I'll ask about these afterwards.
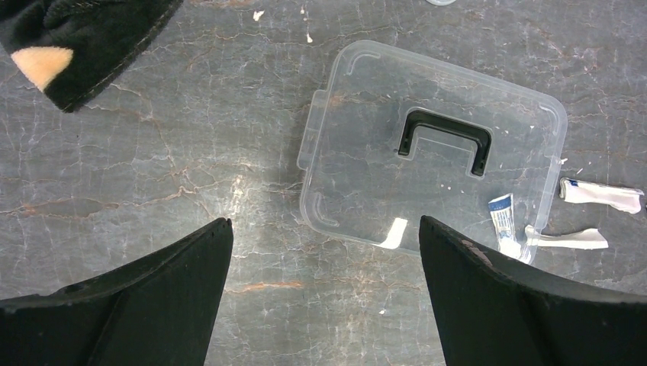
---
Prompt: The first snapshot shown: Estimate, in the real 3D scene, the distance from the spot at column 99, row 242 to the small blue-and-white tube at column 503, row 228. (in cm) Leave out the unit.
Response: 36.2

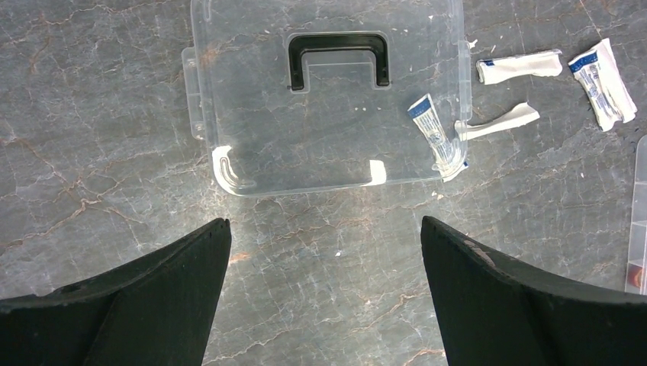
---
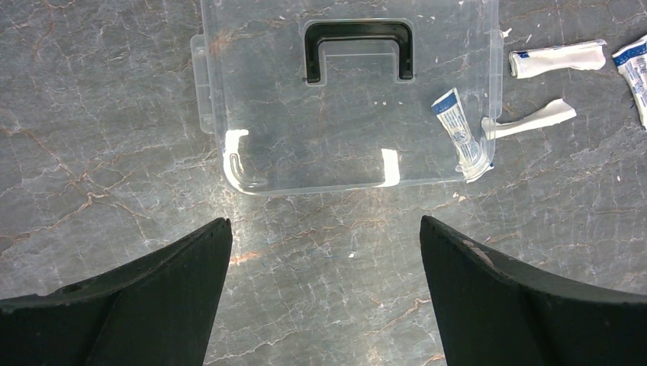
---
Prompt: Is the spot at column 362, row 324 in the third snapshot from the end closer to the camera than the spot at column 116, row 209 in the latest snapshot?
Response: no

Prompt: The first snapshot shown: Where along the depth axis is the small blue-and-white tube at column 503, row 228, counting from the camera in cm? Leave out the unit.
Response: 31.0

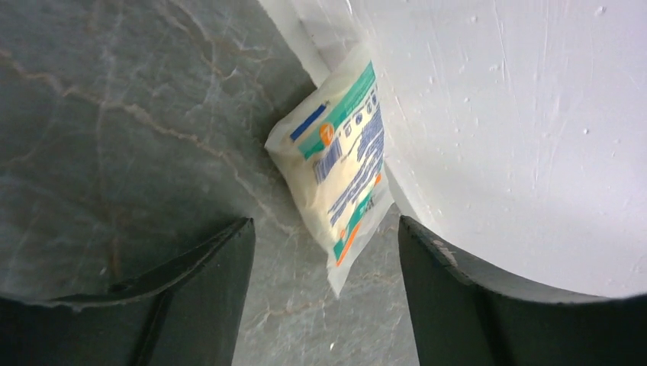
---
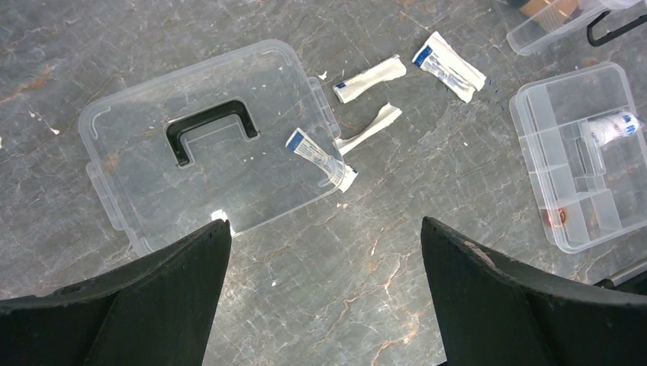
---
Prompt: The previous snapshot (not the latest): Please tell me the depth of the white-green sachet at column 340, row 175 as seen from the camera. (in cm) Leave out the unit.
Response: 16.2

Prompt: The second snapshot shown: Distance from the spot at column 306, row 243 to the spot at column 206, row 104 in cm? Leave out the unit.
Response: 14.5

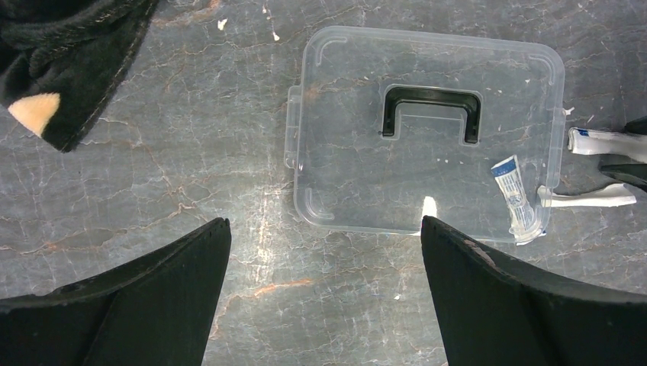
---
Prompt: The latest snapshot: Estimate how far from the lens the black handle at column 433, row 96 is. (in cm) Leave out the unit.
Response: 26.6

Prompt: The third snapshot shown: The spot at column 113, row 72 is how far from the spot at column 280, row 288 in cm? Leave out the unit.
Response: 21.3

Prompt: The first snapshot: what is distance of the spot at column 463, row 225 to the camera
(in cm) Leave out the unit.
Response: 31.2

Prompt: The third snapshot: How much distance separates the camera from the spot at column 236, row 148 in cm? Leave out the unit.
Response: 25.9

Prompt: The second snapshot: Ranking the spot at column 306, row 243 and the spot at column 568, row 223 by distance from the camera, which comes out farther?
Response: spot at column 568, row 223

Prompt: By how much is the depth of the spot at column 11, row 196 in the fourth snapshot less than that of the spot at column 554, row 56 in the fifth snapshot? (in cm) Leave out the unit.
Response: 32.9

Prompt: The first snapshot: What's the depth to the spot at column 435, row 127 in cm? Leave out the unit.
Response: 27.9

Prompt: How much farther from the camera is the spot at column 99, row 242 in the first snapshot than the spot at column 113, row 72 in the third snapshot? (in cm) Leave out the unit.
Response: 4.1

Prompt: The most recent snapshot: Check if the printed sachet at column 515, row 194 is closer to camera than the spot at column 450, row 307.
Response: no

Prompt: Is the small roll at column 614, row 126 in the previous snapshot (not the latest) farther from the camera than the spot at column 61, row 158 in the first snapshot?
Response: yes

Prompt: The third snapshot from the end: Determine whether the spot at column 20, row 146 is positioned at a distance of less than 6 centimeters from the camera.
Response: no

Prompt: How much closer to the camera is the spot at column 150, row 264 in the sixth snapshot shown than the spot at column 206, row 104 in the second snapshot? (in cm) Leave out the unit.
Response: 17.3

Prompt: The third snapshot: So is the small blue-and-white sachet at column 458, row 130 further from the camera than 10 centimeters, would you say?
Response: yes

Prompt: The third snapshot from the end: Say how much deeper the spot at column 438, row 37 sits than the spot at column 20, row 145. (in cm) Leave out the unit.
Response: 7.5

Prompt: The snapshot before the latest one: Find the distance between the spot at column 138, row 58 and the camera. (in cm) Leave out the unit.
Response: 32.6

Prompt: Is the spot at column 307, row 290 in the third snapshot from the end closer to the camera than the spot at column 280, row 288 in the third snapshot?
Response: yes

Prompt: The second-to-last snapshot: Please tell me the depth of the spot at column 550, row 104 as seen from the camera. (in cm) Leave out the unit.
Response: 37.9

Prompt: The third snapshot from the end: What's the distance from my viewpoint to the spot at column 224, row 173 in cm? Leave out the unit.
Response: 13.8

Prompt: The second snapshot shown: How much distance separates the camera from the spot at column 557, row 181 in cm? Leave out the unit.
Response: 33.6

